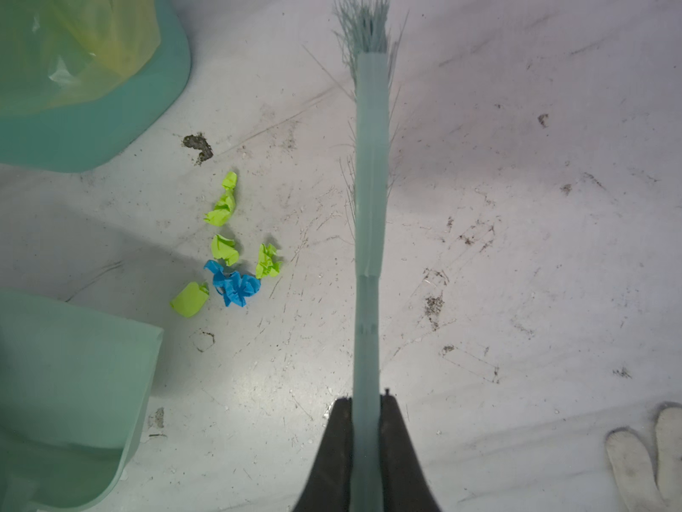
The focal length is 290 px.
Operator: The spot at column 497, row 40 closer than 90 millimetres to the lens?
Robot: No
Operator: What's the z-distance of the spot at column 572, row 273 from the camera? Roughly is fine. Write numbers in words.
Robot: Two hundred twenty millimetres
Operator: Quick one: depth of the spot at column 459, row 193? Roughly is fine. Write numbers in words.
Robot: Two hundred thirty-four millimetres
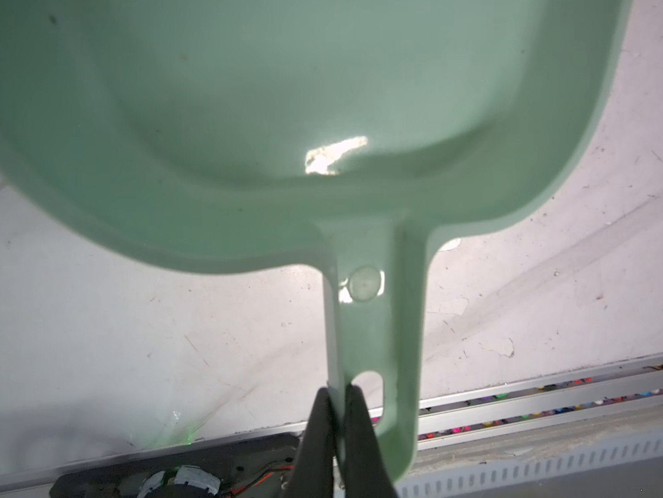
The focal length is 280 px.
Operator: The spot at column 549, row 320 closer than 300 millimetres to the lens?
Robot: Yes
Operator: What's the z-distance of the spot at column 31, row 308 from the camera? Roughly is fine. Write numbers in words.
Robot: One hundred seventy-eight millimetres
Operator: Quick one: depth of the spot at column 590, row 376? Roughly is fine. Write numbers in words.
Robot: Two hundred thirty millimetres
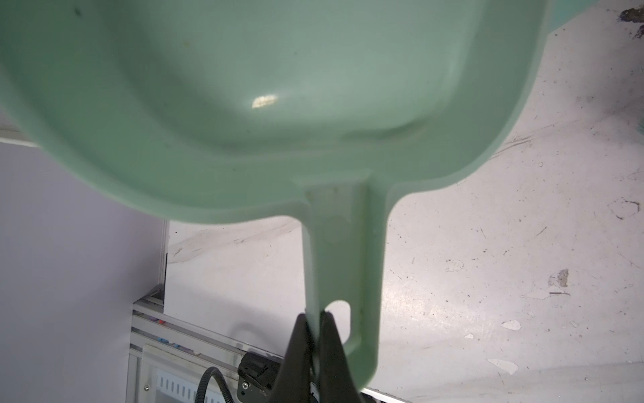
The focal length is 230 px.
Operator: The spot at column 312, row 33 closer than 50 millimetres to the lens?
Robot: No
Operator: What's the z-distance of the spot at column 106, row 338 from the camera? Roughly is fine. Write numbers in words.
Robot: Three hundred sixty-three millimetres
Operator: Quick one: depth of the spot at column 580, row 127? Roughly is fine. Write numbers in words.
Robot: Two hundred thirty-one millimetres
